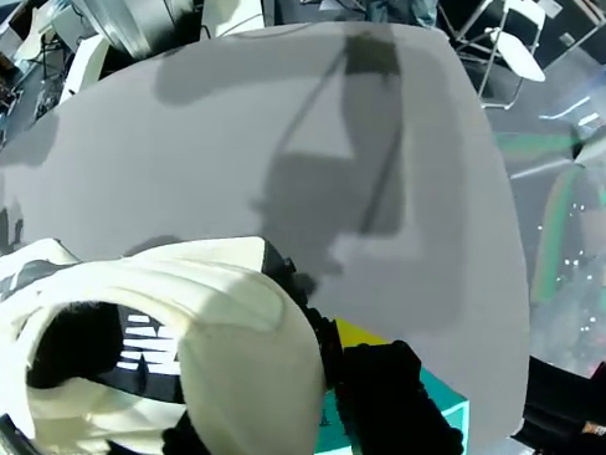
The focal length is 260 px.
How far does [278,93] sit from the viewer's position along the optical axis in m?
0.377

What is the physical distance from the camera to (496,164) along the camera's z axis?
386 mm

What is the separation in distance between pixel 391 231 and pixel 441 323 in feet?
0.553

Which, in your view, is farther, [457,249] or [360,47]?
[360,47]

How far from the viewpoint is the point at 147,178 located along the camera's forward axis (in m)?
0.353

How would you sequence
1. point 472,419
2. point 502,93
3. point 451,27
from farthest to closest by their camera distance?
point 502,93 > point 451,27 > point 472,419

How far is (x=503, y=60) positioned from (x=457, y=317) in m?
2.181

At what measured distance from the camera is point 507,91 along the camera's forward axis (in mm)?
1329

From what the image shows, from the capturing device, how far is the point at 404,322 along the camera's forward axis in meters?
0.346

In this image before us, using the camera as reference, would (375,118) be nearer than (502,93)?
Yes

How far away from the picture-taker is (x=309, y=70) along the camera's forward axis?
1.264 ft

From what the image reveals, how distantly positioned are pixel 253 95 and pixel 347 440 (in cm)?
47.5

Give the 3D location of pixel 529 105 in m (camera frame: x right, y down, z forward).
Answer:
(1.799, -0.992, 1.342)

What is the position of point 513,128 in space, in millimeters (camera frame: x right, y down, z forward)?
(1451, -692, 1296)

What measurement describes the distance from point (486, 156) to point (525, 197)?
4.590 ft

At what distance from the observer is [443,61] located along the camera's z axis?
16.02 inches

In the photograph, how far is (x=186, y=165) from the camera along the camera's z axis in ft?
1.174

